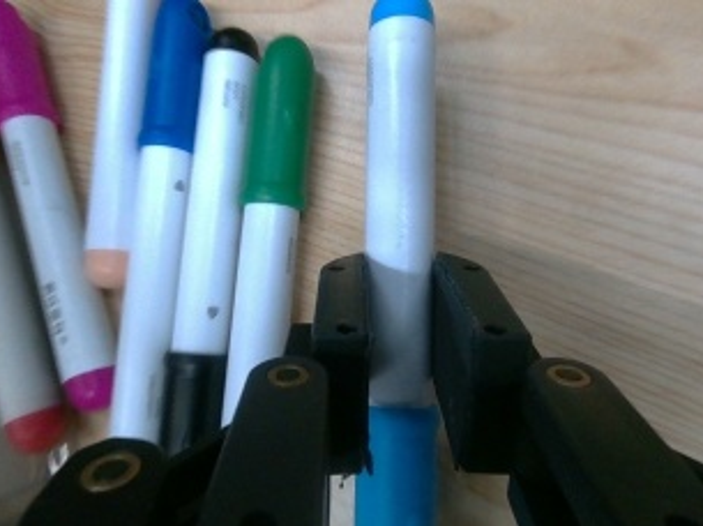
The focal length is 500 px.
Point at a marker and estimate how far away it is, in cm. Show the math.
Pixel: (273, 194)
Opposite edges: (242, 228), (297, 234)
Span in the image = √((297 - 242)² + (234 - 228)²) = 55 px
Real span ≈ 1.4 cm
Depth = focal length · real span / span in the image = 500 · 1.4 / 55 = 12.7 cm
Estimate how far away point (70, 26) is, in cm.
16.8
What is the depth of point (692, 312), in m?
0.112
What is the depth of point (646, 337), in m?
0.114
